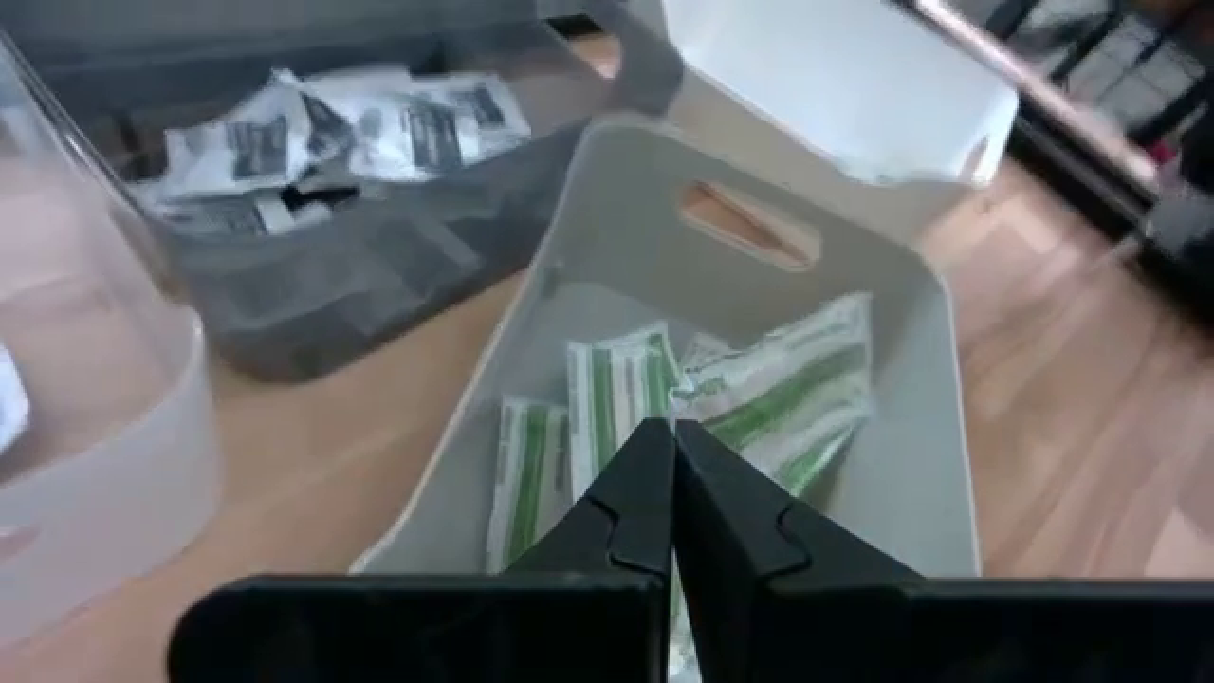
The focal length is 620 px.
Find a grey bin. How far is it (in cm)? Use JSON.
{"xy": [306, 295], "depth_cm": 19.4}
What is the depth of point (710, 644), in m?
0.075
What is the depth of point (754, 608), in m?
0.061
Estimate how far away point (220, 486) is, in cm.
18.4
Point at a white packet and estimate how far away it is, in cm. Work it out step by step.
Position in the image: (533, 499)
Opposite edges: (495, 483), (569, 492)
Size in pixels = sqrt((569 - 495)**2 + (492 - 483)**2) = 75 px
Physical size ~ 2.4 cm
Depth = focal length * physical size / size in pixels = 620 * 2.4 / 75 = 19.8 cm
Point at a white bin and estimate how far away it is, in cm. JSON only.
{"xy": [831, 95], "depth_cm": 38.4}
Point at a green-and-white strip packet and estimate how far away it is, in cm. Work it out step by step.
Position in the image: (626, 376)
Opposite edges: (572, 411), (669, 409)
Size in pixels = sqrt((669 - 572)**2 + (411 - 409)**2) = 97 px
Physical size ~ 3.3 cm
Depth = focal length * physical size / size in pixels = 620 * 3.3 / 97 = 21.1 cm
